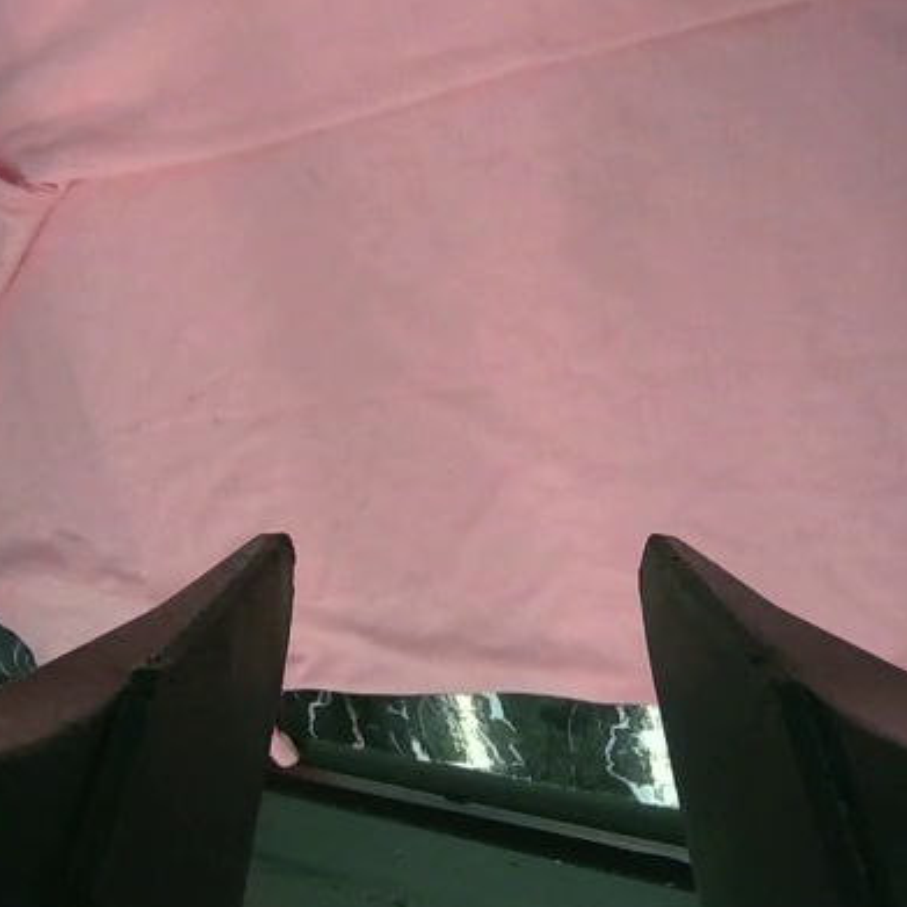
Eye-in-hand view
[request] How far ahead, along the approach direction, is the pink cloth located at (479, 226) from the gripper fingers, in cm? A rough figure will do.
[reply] 15 cm
